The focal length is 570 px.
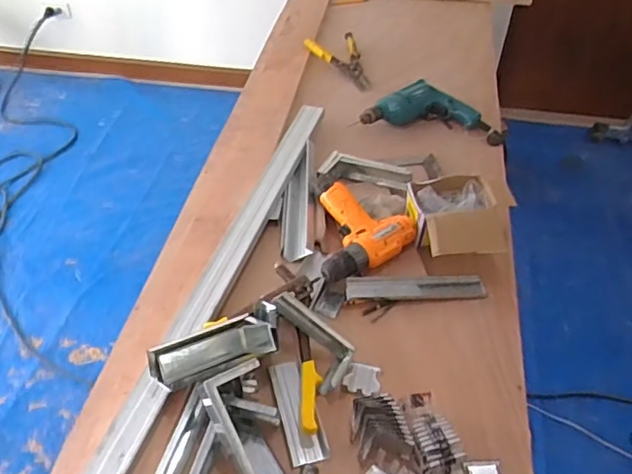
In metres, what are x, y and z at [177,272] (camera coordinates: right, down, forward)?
(-0.225, 0.058, 0.930)

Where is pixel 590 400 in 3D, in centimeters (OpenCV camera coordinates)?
(77.7, 46.3, 161.4)

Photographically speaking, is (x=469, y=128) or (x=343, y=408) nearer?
(x=343, y=408)

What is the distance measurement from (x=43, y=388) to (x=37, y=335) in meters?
0.197

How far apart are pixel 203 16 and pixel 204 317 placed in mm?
1961

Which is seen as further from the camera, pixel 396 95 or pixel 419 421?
pixel 396 95

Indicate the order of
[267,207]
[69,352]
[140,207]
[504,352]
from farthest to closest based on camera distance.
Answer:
[140,207], [69,352], [267,207], [504,352]

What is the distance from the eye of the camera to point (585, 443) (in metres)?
1.491

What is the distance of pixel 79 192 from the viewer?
7.176 ft

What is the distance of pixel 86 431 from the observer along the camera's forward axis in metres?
0.752

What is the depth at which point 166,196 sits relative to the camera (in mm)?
2125

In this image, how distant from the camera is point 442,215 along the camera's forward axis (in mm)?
933

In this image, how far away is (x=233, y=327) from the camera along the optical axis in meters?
0.826

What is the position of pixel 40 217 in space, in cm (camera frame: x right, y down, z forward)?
(-99.6, -7.2, 207.3)

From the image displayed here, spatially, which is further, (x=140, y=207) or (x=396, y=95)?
(x=140, y=207)

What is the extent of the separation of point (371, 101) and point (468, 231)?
517 millimetres

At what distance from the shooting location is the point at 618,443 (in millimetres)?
1481

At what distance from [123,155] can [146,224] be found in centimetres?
46.3

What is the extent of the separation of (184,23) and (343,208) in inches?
74.53

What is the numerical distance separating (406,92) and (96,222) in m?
1.301

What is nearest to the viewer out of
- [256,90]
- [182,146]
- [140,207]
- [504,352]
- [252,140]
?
[504,352]

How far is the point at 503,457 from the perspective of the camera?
2.484 ft

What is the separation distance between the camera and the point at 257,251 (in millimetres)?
993
